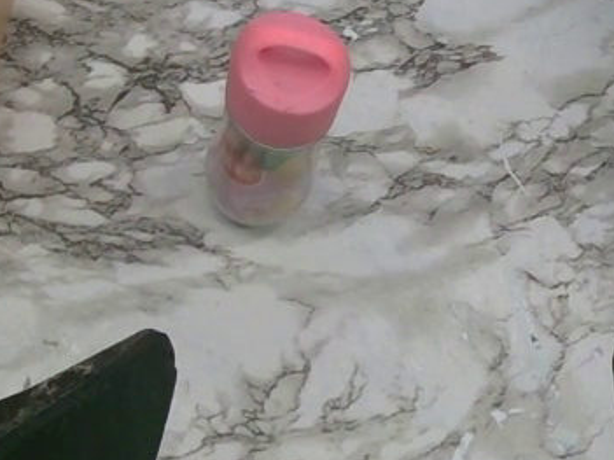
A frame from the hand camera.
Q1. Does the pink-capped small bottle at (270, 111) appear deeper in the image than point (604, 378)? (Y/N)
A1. N

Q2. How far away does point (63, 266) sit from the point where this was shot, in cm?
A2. I'd say 35.9 cm.

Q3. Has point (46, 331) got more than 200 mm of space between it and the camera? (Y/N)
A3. Y

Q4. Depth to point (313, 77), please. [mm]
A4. That's 267 mm.

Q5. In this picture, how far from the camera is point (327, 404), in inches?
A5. 14.1 in.

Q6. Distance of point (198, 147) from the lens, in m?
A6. About 0.388 m.

